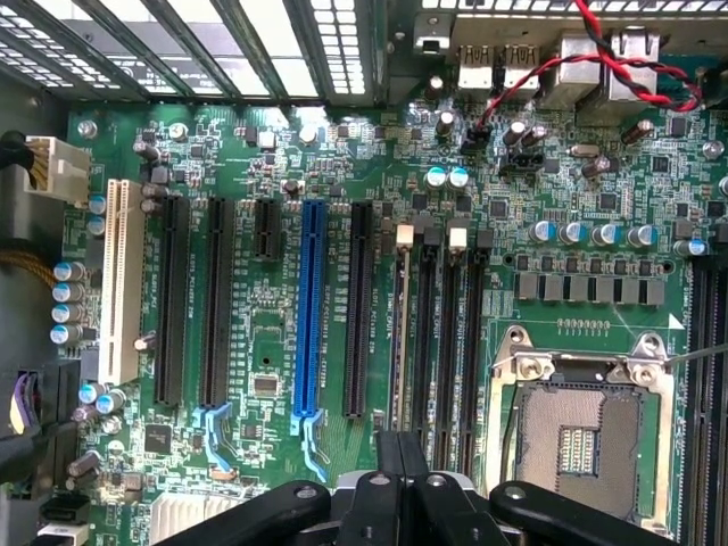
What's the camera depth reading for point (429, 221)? 191 mm.
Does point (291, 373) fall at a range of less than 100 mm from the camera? Nope.
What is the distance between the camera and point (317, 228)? 186 mm.
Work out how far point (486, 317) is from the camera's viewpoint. 192 mm.
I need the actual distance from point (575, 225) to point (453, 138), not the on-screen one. 63 mm.
